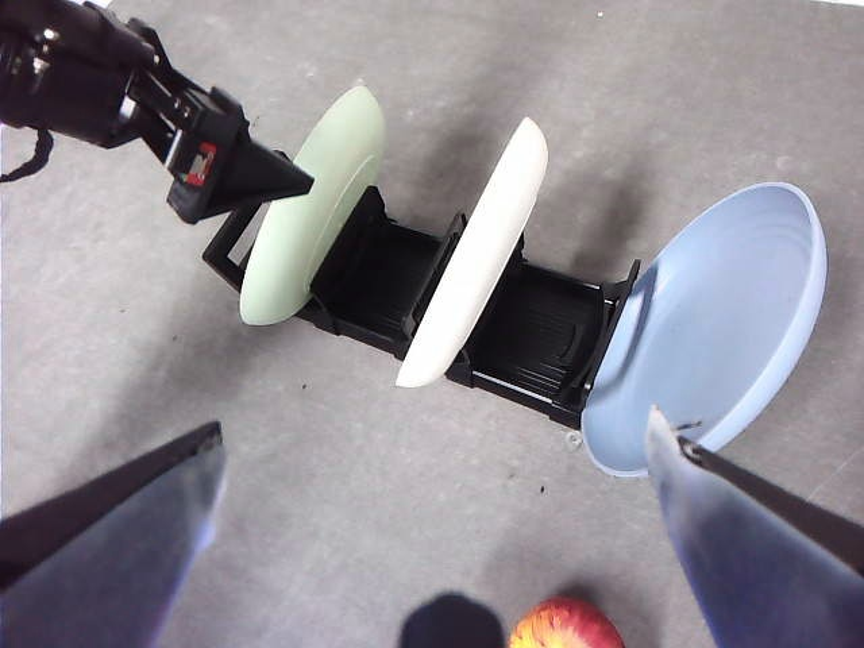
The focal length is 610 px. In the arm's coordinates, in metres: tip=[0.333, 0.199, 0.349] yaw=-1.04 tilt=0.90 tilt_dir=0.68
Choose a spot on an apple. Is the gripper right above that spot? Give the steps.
Apple: at (567, 628)
Going straight down, the gripper lands at: (525, 595)
Offset right in the picture ≈ 0.026 m
Offset up in the picture ≈ -0.023 m
Picture right, in the arm's axes = (cos(yaw), sin(yaw)) = (cos(-1.04), sin(-1.04)) = (0.506, -0.862)
Picture up, in the arm's axes = (-sin(yaw), cos(yaw)) = (0.862, 0.506)
Move = offset right × picture right + offset up × picture up = 0.026 × (0.506, -0.862) + (-0.023) × (0.862, 0.506) = (-0.007, -0.034) m
Goal = tip + move = (0.333, 0.199) + (-0.007, -0.034) = (0.326, 0.165) m
Distance to move = √((-0.007)² + (-0.034)²) = 0.035 m
Lined up (within 0.02 m)? 0.035 ≥ 0.02, so no
